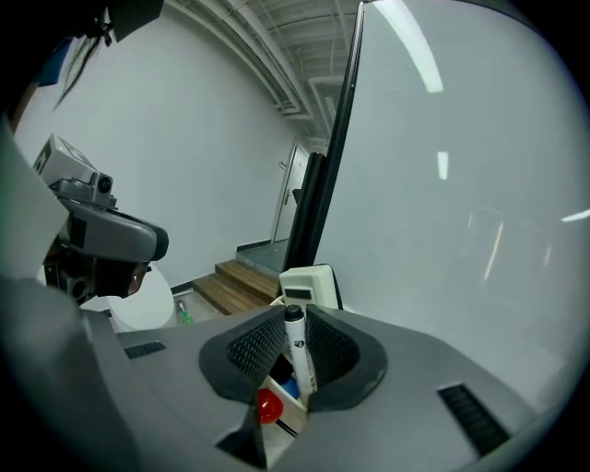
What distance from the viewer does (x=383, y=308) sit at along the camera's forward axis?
12.7 centimetres

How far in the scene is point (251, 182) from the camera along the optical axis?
181.1cm

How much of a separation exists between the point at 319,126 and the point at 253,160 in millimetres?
1510

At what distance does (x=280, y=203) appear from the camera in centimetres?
263.5

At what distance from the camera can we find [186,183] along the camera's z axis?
1.052m

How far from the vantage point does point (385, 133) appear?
118 mm

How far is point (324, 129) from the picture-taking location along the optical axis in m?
2.250

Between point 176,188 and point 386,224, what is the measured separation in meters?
1.498

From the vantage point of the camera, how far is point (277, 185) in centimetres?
239.3

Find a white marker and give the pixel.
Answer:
[302, 369]

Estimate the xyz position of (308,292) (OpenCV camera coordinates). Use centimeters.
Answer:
(1.2, 5.6, 13.2)

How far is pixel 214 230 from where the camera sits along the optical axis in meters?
1.511

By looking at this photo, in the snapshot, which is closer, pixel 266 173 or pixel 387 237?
pixel 387 237

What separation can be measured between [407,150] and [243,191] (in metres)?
1.906

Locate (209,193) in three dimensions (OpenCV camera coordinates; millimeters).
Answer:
(-927, -459, 1311)

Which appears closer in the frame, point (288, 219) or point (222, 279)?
point (222, 279)

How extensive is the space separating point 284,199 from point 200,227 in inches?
67.49

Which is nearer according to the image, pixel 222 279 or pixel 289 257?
pixel 289 257
